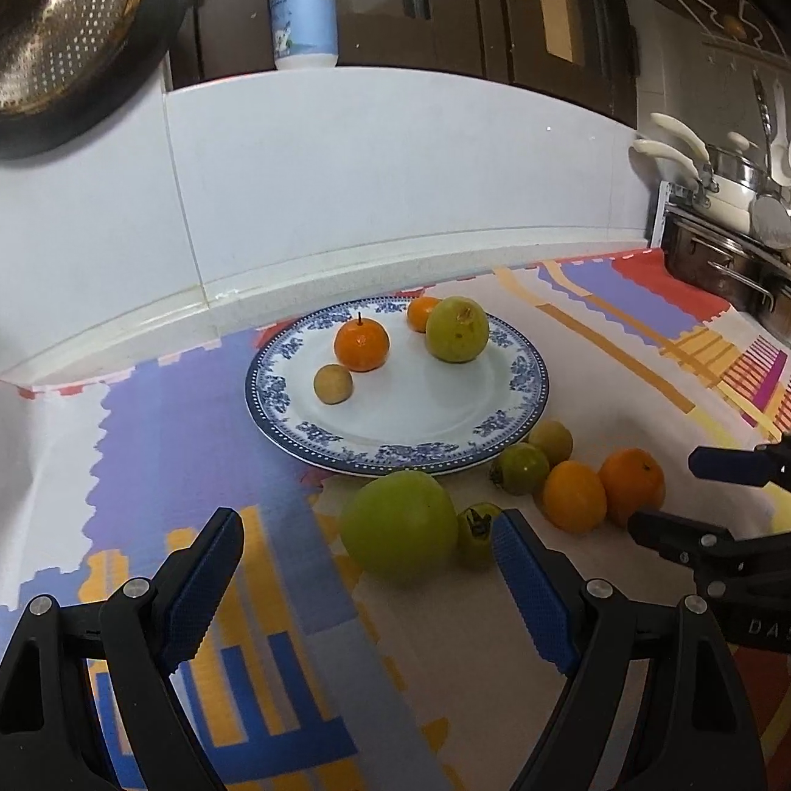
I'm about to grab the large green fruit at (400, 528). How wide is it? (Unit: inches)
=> 1.8 in
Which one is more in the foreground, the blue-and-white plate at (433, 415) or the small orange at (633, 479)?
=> the small orange
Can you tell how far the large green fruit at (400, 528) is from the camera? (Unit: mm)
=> 136 mm
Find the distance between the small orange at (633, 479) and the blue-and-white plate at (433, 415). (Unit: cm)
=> 13.1 cm
